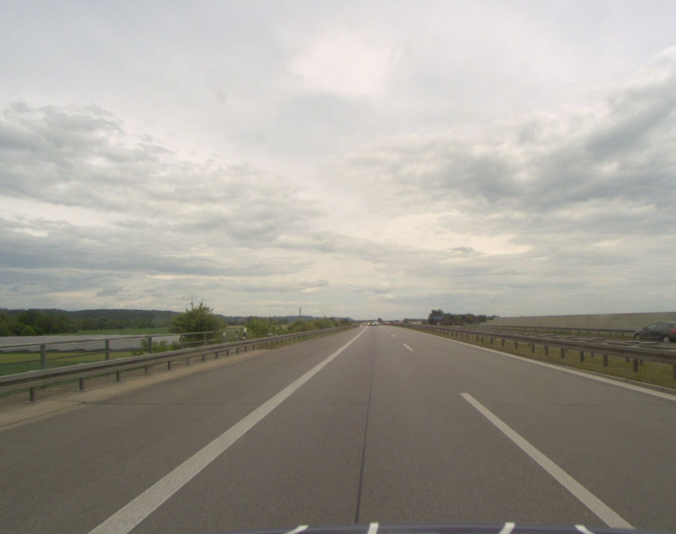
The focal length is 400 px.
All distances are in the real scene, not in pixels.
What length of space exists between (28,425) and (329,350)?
1613 centimetres

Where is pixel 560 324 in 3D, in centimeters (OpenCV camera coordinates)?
(2848, 723, 4810)

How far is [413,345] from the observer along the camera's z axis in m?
24.1

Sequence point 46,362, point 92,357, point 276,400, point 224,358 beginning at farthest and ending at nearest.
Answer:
point 224,358
point 92,357
point 46,362
point 276,400

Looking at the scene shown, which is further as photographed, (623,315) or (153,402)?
(623,315)

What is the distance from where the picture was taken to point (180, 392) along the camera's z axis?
1008cm

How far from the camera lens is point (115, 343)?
40.3 ft

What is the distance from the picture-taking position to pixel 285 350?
2367 cm

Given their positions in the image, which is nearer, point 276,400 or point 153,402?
point 276,400

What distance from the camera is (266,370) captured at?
14119 mm

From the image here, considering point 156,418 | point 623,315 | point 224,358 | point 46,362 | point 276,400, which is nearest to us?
point 156,418

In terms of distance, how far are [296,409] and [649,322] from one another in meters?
36.7

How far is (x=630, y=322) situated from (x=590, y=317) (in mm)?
7032

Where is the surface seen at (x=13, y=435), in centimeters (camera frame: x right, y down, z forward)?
(-516, 273, 662)

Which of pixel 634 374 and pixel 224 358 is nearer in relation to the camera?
pixel 634 374

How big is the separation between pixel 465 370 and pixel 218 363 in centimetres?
1006

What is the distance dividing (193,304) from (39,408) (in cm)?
1681

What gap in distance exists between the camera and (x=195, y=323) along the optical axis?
79.8ft

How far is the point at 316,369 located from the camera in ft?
44.7

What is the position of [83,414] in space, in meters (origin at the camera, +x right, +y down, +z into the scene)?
(-4.94, 2.90, 8.01)

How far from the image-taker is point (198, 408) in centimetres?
809

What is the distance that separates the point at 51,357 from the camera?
10.0m

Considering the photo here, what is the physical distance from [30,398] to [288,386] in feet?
17.1
